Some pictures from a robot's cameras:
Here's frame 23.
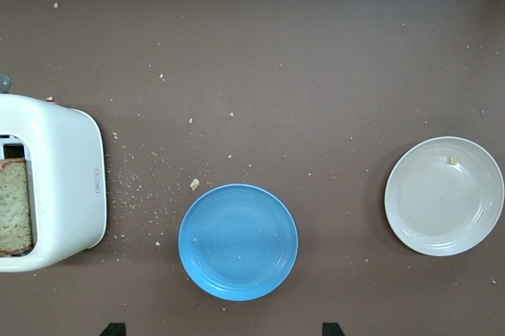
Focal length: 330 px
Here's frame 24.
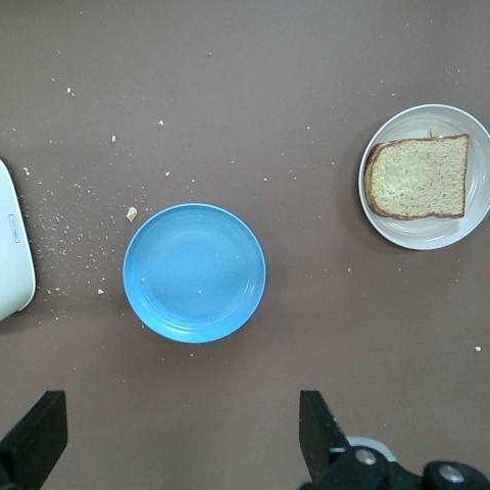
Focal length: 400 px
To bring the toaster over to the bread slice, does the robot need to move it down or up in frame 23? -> down
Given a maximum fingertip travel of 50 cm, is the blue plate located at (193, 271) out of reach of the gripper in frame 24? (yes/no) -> no
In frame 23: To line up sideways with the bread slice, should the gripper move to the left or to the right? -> left
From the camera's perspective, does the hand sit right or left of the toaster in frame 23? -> right
